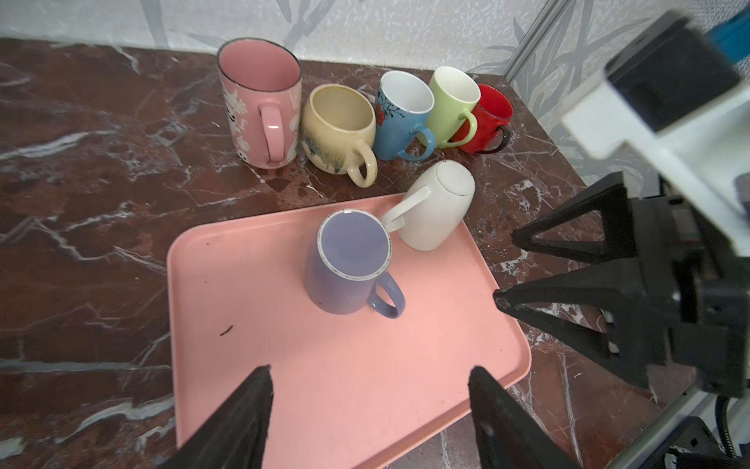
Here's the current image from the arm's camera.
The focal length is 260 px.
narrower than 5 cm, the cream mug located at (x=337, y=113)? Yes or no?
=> No
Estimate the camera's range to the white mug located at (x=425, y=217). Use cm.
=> 32.3
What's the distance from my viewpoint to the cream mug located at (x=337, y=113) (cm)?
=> 37.8
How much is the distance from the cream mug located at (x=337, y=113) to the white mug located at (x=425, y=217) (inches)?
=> 7.6
